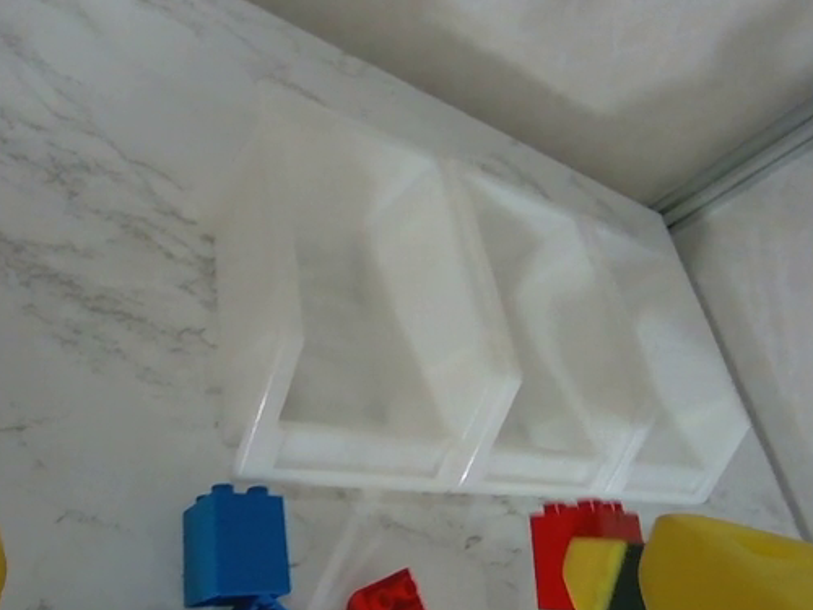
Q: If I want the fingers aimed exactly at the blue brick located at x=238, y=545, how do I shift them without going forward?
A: 3.2 cm to the left, 11.2 cm down
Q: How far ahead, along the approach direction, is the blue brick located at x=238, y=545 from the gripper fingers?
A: 10.3 cm
